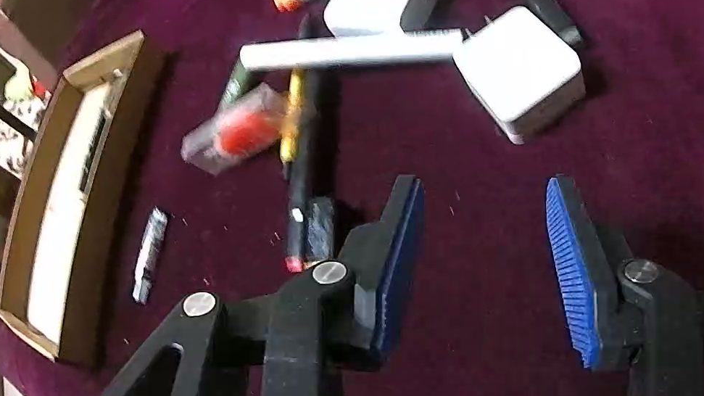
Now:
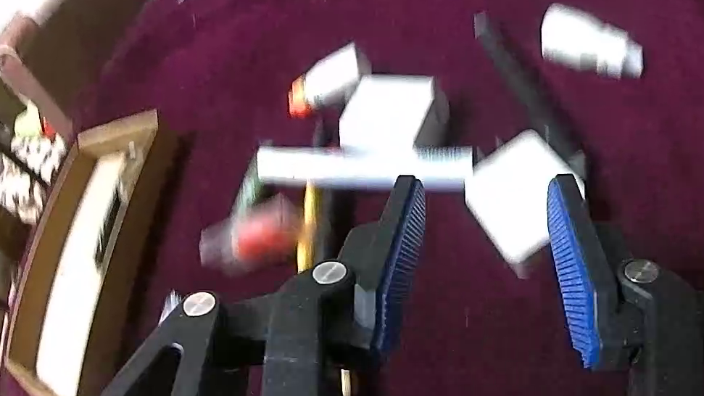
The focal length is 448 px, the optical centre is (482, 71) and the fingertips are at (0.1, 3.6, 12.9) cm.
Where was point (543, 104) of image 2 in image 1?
out of view
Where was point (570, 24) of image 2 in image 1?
out of view
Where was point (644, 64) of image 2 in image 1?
out of view
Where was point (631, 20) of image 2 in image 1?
out of view
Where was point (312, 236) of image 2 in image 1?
[296, 123]
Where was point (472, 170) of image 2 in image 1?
[461, 43]
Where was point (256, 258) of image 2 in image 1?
[240, 151]
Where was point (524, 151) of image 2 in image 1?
[514, 21]
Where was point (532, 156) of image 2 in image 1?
[522, 24]
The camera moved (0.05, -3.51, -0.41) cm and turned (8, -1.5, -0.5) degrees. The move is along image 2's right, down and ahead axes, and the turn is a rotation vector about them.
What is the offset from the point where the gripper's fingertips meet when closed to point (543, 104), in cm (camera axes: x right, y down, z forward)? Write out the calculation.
Match in image 1: out of view, so can't triangulate
Depth by eye ≈ 25.6 cm
Right of the camera = (x - centre x) × depth / focal length = (543 - 482) × 25.6 / 448 = 3.5 cm
Down from the camera = (y - centre y) × depth / focal length = (104 - 71) × 25.6 / 448 = 1.9 cm
Offset = (right, down, depth) - fingertips = (3.5, 1.9, 25.6) - (0.1, 3.6, 12.9) = (3.4, -1.7, 12.7) cm
Between the fingers? no
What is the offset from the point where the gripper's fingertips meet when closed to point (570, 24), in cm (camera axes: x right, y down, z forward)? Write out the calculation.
Match in image 1: out of view, so can't triangulate
Depth by eye ≈ 27.8 cm
Right of the camera ≈ 5.6 cm
Down from the camera ≈ -3.0 cm
Offset = (right, down, depth) - fingertips = (5.6, -3.0, 27.8) - (0.1, 3.6, 12.9) = (5.5, -6.6, 14.9) cm
Between the fingers? no
